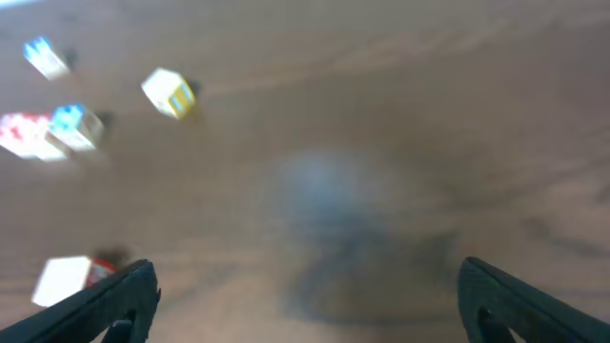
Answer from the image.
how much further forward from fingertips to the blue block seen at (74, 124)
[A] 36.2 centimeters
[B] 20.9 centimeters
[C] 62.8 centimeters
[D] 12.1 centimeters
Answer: [B] 20.9 centimeters
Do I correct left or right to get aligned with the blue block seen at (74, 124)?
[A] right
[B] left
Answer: [B] left
